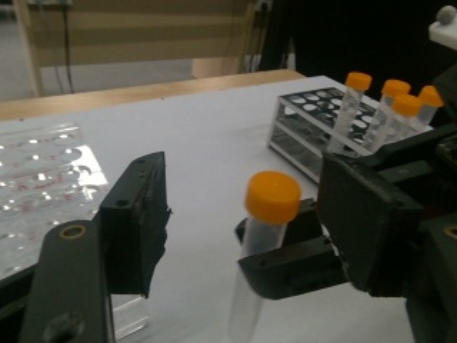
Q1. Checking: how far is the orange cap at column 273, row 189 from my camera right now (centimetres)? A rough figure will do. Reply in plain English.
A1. From where the picture was taken, the orange cap at column 273, row 189 is about 12 cm away.

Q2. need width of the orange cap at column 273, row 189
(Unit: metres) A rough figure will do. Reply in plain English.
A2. To fit around the orange cap at column 273, row 189, the fingers should spread 0.02 m.

